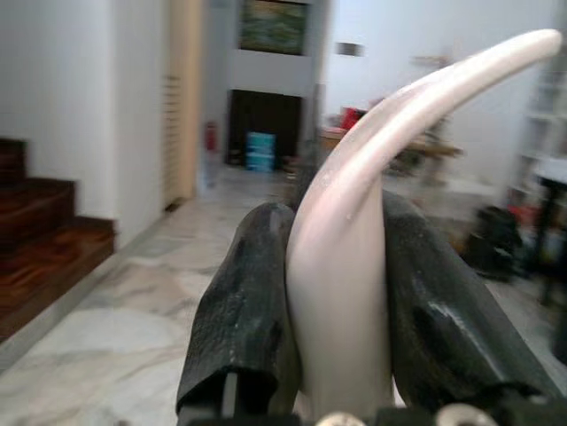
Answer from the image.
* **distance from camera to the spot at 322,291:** 6.5 centimetres
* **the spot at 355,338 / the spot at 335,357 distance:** 0.6 centimetres
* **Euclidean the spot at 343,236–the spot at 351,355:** 2.3 centimetres
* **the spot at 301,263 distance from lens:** 6.6 centimetres
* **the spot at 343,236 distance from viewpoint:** 6.3 centimetres
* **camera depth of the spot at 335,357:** 6.8 centimetres
